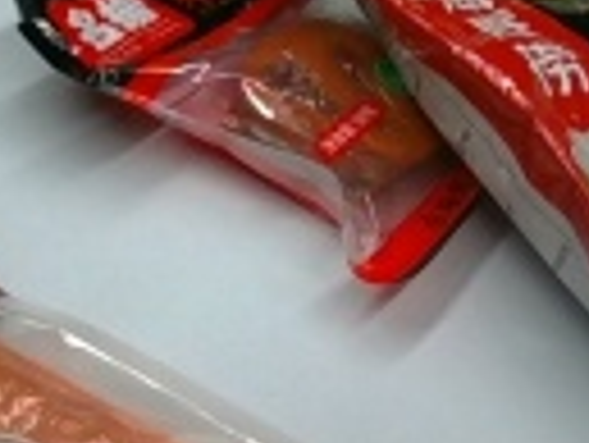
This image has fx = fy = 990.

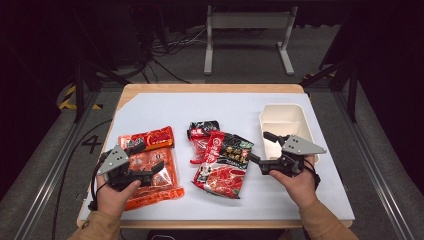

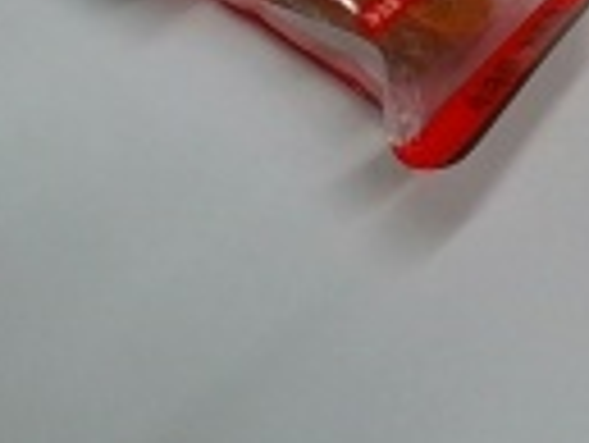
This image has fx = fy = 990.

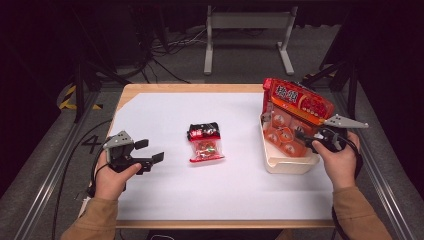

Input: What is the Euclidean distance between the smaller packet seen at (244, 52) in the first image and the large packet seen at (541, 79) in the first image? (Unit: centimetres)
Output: 8.6 cm.
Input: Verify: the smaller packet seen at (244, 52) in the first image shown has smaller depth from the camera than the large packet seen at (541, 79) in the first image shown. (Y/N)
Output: N.
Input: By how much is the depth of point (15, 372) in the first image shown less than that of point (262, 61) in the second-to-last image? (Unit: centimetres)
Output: 4.7 cm.
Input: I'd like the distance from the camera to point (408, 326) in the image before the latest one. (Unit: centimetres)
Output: 22.0 cm.
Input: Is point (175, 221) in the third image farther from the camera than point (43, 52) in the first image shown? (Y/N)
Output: N.
